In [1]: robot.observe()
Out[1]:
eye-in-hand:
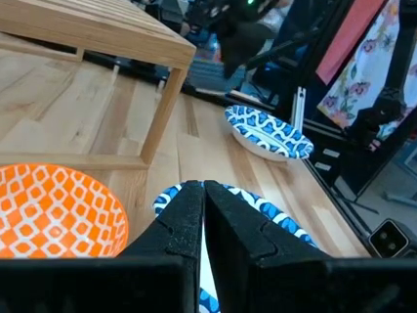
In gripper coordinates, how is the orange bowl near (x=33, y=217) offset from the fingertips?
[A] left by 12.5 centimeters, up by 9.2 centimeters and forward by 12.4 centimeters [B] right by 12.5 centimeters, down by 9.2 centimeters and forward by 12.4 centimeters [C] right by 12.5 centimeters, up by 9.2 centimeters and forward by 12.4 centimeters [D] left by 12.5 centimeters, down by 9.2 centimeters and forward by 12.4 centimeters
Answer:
D
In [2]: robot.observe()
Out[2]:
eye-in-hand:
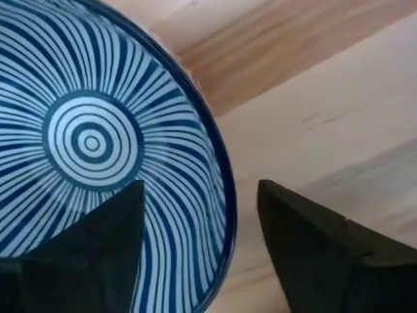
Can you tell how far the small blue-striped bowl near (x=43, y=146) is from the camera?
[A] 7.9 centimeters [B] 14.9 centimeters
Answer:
B
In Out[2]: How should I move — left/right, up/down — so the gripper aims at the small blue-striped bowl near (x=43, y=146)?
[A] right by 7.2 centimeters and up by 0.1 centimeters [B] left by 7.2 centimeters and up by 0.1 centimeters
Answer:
B
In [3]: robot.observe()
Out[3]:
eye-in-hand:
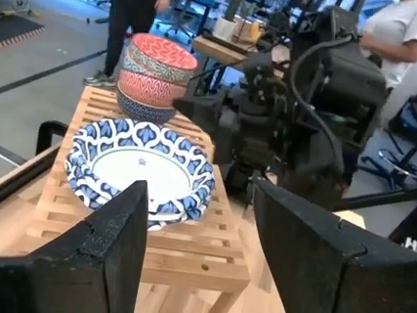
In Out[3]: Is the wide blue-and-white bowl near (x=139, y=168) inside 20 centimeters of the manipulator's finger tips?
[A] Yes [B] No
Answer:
B
